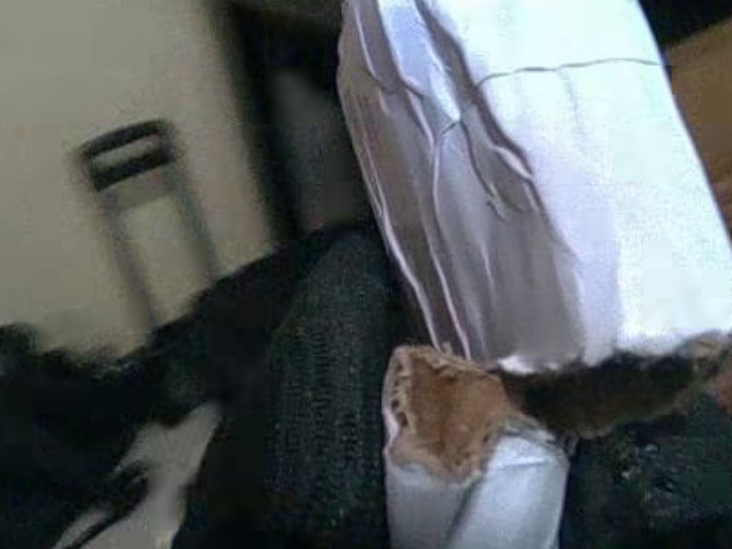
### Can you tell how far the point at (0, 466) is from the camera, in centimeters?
92.4 cm

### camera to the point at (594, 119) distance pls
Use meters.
0.061 m

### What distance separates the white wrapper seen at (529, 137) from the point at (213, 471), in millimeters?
40 mm

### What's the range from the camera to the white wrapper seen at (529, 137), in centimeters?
6.2 cm

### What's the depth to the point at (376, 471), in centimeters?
6.3 cm

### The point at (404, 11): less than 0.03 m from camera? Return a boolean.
False

